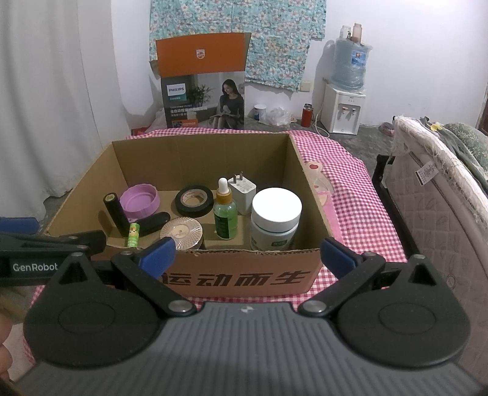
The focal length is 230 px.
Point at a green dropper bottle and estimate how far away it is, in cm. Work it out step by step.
Pixel: (225, 213)
Edge pixels: (213, 210), (236, 207)
Apparent size = √((236 - 213)² + (210 - 207)²) = 23 px
True size ≈ 3.1 cm
Distance = focal length · true size / apparent size = 230 · 3.1 / 23 = 31.0 cm
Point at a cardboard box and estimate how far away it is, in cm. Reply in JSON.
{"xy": [308, 195], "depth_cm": 25.9}
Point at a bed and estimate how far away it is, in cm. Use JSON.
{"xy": [439, 195], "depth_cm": 44.3}
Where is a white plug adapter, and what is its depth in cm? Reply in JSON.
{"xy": [242, 192], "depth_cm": 34.1}
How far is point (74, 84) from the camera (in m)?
0.963
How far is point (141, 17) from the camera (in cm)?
119.7
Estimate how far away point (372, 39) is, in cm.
135.3
